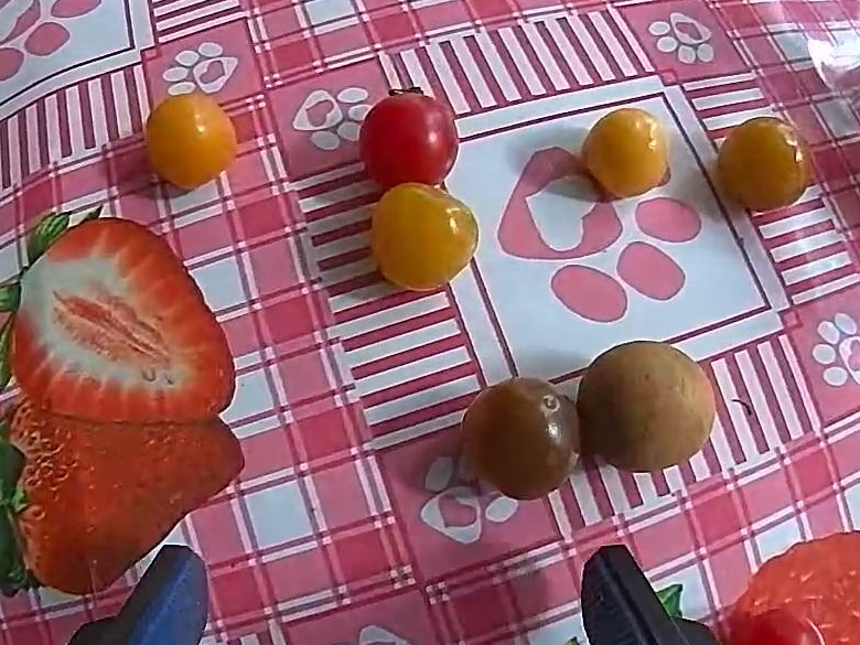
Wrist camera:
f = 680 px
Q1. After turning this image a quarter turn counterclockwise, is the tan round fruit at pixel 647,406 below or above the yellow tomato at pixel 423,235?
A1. above

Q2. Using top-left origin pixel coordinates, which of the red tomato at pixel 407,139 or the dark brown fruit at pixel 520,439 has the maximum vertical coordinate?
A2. the dark brown fruit

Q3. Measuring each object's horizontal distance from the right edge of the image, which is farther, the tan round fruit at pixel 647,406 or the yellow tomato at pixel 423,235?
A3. the yellow tomato

